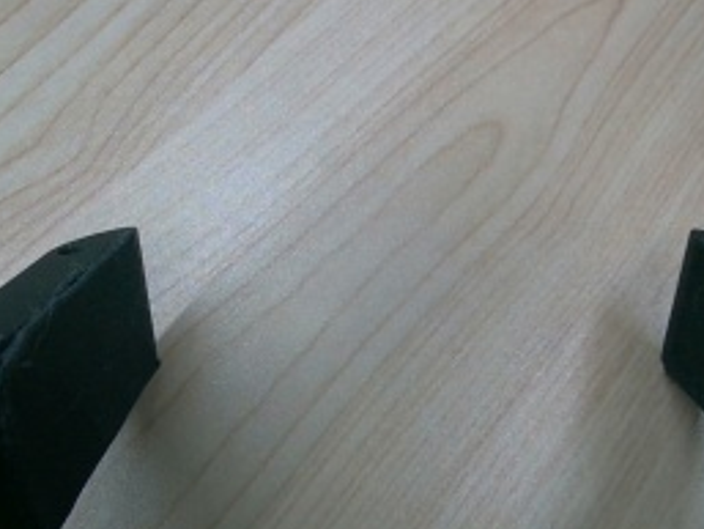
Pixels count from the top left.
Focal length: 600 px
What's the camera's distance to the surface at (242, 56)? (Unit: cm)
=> 12.3
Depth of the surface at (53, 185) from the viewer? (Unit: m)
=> 0.111
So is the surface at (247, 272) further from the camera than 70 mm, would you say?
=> Yes.
